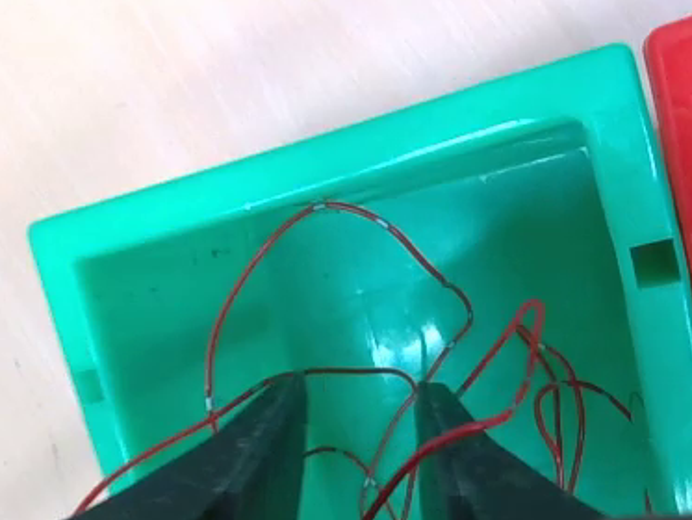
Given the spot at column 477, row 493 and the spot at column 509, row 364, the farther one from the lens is the spot at column 509, row 364.
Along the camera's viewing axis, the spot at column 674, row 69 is 4.3 inches out.
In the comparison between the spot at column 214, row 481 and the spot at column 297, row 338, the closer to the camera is the spot at column 214, row 481.
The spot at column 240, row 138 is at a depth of 8.6 inches.
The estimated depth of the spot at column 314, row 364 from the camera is 8.5 inches.
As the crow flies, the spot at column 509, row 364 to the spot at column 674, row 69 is 4.2 inches.
